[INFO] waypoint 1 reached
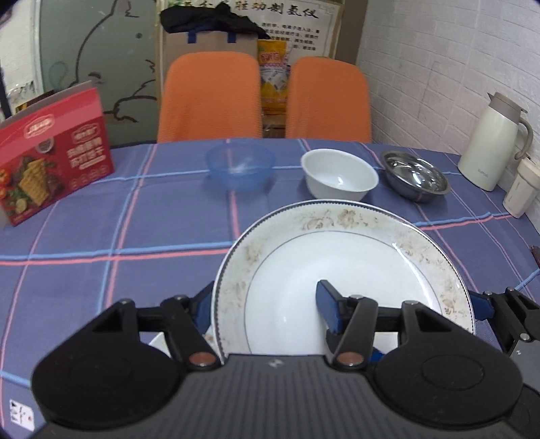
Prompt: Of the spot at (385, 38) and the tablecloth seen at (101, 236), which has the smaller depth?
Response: the tablecloth seen at (101, 236)

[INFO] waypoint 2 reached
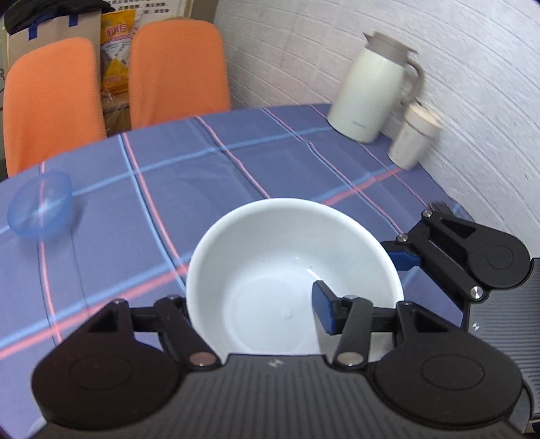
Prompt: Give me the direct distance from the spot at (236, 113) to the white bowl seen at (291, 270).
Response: ~423 millimeters

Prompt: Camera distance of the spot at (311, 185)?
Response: ~387 millimeters

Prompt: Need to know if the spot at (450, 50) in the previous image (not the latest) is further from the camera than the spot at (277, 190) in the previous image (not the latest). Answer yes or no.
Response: yes

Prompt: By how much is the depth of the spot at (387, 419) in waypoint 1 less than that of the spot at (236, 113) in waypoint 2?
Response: 443 millimeters

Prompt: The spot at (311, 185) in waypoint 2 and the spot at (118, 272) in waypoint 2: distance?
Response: ~296 millimeters

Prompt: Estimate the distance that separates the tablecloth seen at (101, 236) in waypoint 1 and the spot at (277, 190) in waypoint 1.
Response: ~262 millimeters

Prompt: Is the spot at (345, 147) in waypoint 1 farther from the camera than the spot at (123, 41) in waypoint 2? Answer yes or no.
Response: no

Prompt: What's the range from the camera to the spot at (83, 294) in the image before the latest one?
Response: ~206 millimeters

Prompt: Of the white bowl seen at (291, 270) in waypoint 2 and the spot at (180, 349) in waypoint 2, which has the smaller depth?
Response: the spot at (180, 349) in waypoint 2

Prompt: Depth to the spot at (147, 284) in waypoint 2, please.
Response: ~223 millimeters

